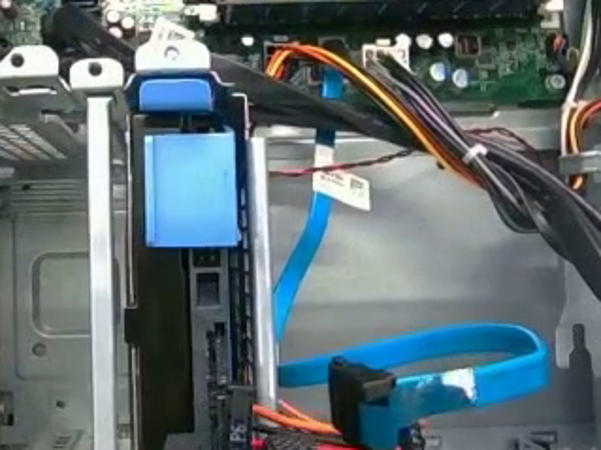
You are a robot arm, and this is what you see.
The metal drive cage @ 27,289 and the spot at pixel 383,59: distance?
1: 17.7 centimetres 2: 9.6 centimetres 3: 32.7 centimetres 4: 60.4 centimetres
1: 17.7 centimetres
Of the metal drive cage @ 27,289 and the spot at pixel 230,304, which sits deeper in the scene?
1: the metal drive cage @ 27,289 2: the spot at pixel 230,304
1: the metal drive cage @ 27,289
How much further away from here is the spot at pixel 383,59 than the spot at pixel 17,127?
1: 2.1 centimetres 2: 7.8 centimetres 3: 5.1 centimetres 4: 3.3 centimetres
2: 7.8 centimetres
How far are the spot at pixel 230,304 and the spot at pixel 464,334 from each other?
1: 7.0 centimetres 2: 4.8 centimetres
1: 7.0 centimetres
